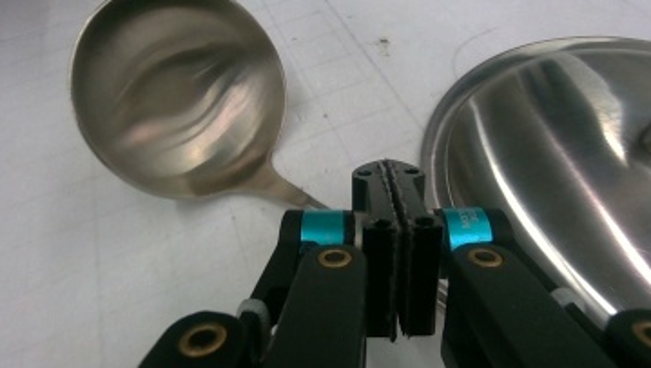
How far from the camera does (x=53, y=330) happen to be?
0.12 metres

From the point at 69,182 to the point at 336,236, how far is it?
130mm

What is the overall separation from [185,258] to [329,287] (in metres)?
0.09

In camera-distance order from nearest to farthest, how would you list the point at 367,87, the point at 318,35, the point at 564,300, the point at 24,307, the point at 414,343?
the point at 564,300 < the point at 414,343 < the point at 24,307 < the point at 367,87 < the point at 318,35

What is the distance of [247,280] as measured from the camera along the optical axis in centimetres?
12.5

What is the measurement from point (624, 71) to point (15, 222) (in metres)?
0.24

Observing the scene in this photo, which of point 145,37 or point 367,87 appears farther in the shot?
point 367,87

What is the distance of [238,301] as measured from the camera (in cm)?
12.2

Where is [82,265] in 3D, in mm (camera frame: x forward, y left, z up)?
(137, 82, -28)

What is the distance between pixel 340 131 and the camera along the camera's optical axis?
6.10 inches

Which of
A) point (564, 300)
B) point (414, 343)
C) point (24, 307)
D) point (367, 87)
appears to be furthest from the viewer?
point (367, 87)

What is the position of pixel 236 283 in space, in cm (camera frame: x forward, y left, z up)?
(12.5, 2.8, -3.1)

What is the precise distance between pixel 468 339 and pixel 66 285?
0.13m

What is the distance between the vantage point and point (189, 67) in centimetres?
12.8

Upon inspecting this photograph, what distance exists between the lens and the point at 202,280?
0.419 ft

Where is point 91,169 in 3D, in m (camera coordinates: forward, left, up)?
(0.161, 0.093, 0.006)

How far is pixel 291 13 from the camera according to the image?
0.674 feet

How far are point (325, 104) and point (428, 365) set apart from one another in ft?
0.34

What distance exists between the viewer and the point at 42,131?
0.585ft

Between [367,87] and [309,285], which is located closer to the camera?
[309,285]

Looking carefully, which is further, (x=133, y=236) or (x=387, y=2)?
(x=387, y=2)

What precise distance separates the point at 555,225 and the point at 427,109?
0.07 meters

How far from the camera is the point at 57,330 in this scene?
125mm
